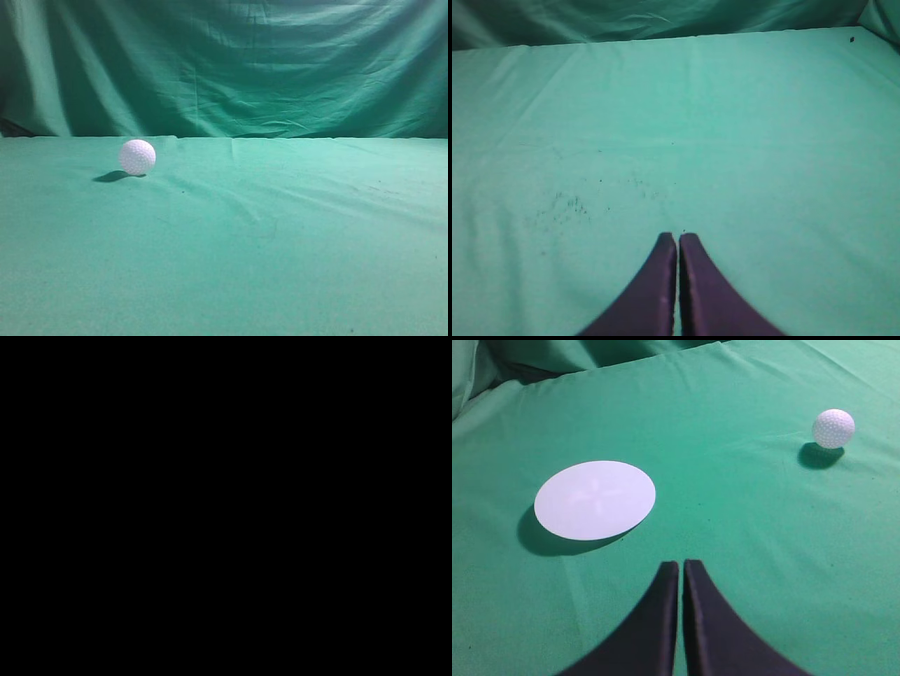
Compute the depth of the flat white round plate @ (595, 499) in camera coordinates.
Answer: 348 millimetres.
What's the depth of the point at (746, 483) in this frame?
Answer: 345 millimetres.
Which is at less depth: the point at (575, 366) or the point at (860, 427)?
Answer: The point at (860, 427).
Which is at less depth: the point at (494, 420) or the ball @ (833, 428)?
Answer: The ball @ (833, 428).
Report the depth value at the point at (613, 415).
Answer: 506 millimetres.
